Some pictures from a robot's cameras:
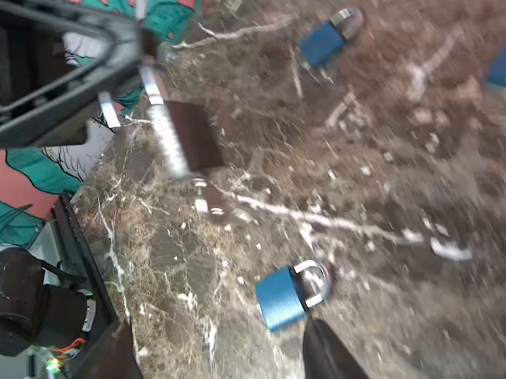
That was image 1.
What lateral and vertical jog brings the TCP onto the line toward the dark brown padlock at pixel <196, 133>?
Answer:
0.2 in to the left / 1.5 in up.
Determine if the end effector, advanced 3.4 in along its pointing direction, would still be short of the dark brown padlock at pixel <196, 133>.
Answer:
No.
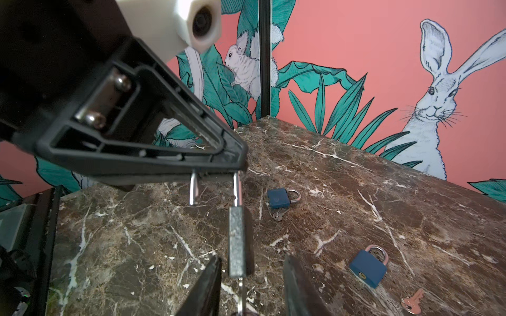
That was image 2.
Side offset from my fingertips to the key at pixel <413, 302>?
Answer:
8.4 in to the right.
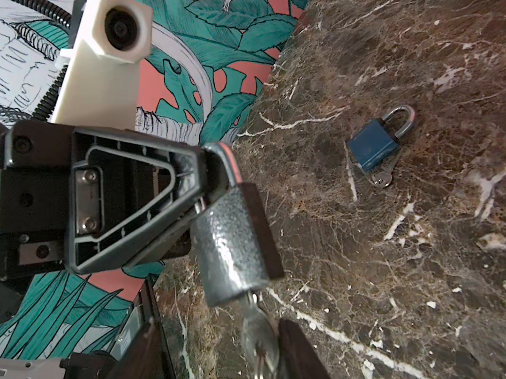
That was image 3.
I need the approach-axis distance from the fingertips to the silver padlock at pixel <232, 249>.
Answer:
0.3 in.
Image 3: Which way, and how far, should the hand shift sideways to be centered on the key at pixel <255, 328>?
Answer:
0.5 in to the right.
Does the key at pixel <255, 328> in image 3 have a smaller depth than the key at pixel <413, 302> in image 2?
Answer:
Yes.
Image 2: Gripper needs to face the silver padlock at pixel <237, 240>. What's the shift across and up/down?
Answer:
0.2 in to the left / 0.9 in up.
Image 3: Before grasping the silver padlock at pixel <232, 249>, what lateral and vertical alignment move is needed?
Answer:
0.2 in to the right / 0.9 in up.
